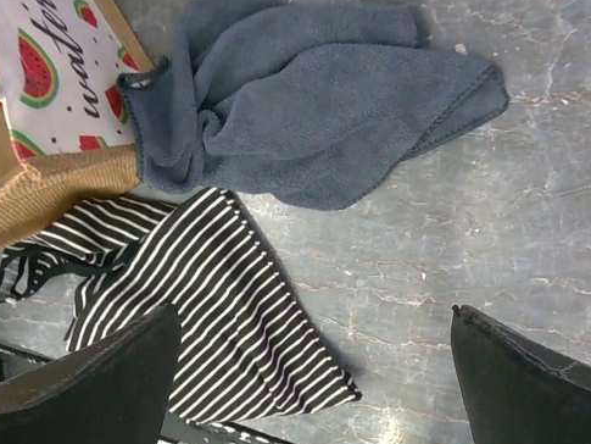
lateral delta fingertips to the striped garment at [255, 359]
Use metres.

left 0.050

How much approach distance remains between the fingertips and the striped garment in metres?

0.107

